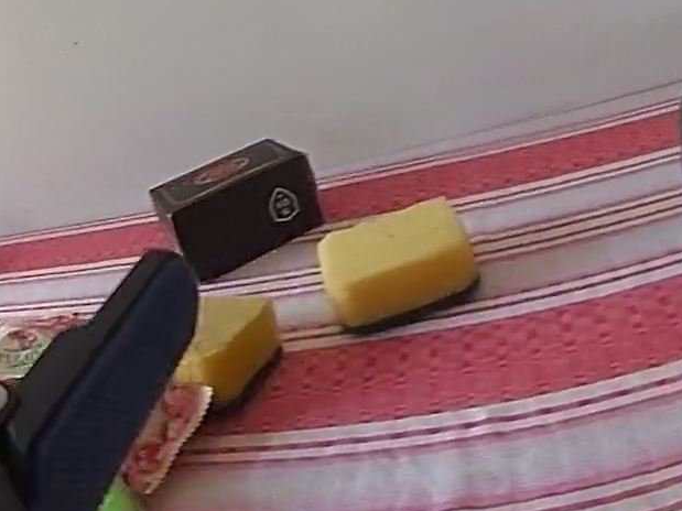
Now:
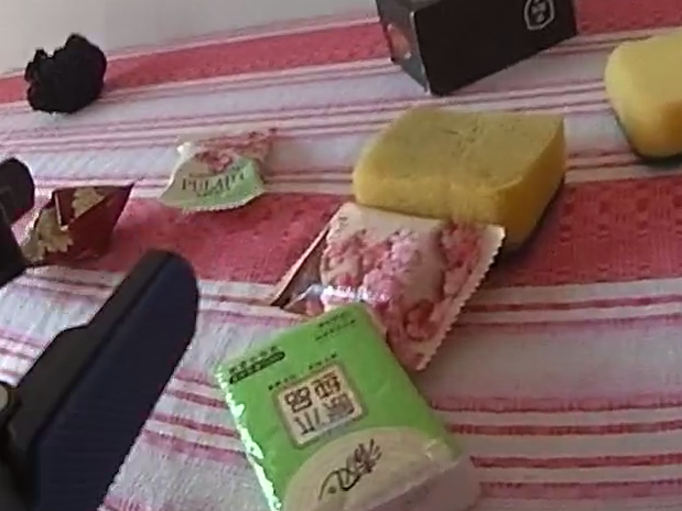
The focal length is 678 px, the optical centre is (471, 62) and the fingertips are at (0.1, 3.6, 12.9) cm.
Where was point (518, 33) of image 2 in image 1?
[267, 225]
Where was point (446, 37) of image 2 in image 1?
[203, 233]
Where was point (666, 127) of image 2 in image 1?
[354, 301]
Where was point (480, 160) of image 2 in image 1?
[195, 335]
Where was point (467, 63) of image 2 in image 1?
[225, 253]
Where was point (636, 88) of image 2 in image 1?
[331, 271]
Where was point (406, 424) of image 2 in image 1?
out of view
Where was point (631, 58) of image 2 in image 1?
[333, 245]
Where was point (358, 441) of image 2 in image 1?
out of view
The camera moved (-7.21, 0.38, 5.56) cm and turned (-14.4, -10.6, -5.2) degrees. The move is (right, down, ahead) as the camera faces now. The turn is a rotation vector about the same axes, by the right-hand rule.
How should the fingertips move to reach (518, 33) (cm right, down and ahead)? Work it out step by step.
In image 1: (267, 225)
Lens distortion: too large to triangulate
Estimated depth ~ 33.4 cm
Right of the camera = (x - centre x) * depth / focal length = (518 - 471) * 33.4 / 678 = 2.3 cm
Down from the camera = (y - centre y) * depth / focal length = (33 - 62) * 33.4 / 678 = -1.4 cm
Offset = (right, down, depth) - fingertips = (2.3, -1.4, 33.4) - (0.1, 3.6, 12.9) = (2.2, -5.0, 20.5) cm
Between the fingers? no
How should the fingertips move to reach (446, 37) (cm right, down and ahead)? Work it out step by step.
In image 1: (203, 233)
Lens distortion: too large to triangulate
Estimated depth ~ 31.6 cm
Right of the camera = (x - centre x) * depth / focal length = (446 - 471) * 31.6 / 678 = -1.2 cm
Down from the camera = (y - centre y) * depth / focal length = (37 - 62) * 31.6 / 678 = -1.2 cm
Offset = (right, down, depth) - fingertips = (-1.2, -1.2, 31.6) - (0.1, 3.6, 12.9) = (-1.3, -4.8, 18.7) cm
Between the fingers? no
